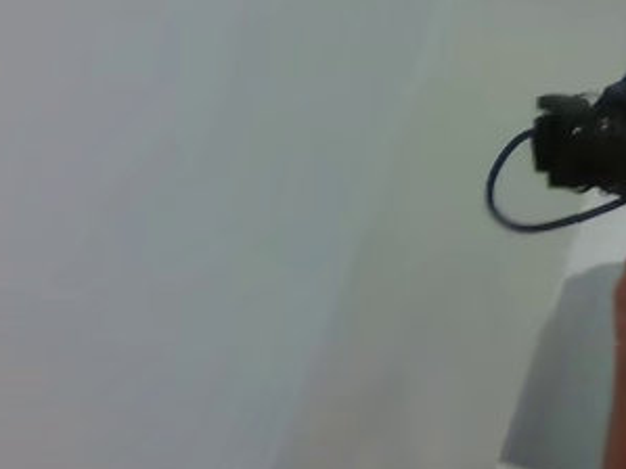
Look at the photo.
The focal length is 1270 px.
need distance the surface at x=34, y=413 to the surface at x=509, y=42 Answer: about 104.3 cm
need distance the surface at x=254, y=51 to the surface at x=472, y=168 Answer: about 85.6 cm
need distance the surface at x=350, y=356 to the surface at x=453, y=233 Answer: about 19.9 cm
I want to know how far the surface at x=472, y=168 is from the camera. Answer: about 157.9 cm
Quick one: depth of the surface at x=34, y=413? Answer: about 71.7 cm
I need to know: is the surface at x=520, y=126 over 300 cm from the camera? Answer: nope
